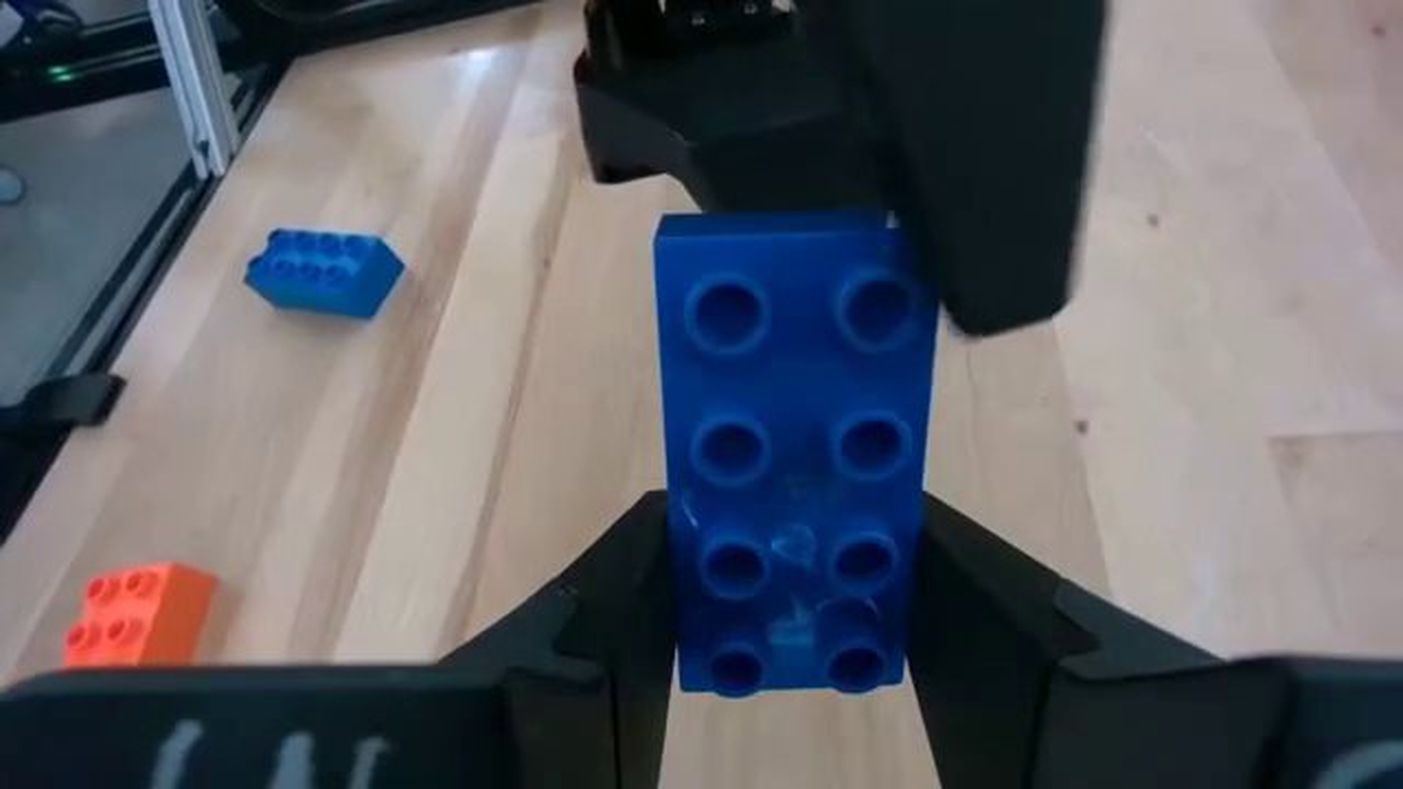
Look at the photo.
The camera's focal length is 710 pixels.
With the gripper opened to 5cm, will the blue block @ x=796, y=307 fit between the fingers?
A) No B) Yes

B

